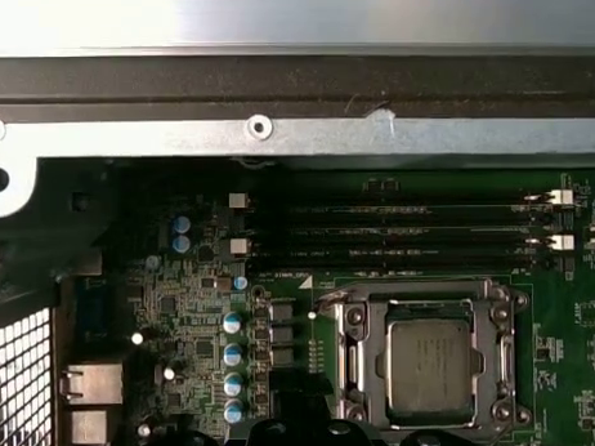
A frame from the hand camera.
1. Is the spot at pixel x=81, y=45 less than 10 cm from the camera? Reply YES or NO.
NO
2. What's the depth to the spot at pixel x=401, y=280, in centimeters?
24.9
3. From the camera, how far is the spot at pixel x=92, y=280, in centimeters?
23.4
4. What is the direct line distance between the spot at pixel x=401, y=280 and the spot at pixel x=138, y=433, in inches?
5.6
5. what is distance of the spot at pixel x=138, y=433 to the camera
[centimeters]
23.6
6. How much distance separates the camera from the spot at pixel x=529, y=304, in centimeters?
25.5
